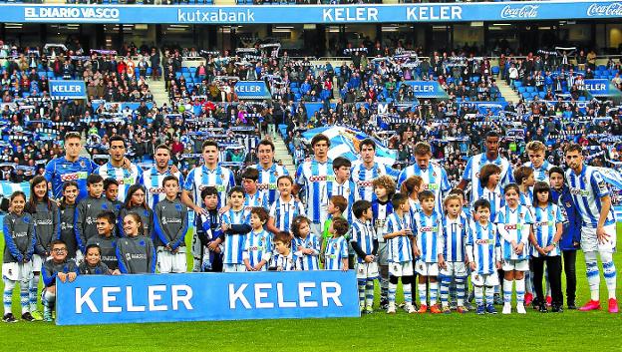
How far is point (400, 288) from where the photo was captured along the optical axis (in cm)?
1673

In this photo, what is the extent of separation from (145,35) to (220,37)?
3341mm

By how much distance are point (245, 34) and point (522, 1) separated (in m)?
12.2

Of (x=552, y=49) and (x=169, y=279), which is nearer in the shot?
(x=169, y=279)

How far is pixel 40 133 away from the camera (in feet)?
124

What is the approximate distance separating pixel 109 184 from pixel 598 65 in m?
41.4

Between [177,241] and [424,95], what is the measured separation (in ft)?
107

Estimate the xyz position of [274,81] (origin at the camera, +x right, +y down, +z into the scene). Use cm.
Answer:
(-142, -371, 4575)

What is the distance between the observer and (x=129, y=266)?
1323cm

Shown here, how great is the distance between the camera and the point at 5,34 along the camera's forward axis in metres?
49.6

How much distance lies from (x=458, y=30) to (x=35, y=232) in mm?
41985

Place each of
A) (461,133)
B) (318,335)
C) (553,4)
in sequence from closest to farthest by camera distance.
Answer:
1. (318,335)
2. (461,133)
3. (553,4)

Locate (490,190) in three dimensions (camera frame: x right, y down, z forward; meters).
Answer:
(2.22, 0.18, 14.40)

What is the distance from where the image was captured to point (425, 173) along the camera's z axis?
14.7 meters

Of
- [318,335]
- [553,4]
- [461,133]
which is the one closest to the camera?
[318,335]

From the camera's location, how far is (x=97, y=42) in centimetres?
5081

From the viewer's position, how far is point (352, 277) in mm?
13227

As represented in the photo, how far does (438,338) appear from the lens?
1203 centimetres

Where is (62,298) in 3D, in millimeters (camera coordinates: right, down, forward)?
(-2700, 1331, 12688)

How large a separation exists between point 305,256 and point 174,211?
1655 mm

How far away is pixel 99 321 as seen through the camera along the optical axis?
502 inches

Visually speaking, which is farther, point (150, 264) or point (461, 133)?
point (461, 133)

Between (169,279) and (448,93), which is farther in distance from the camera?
(448,93)
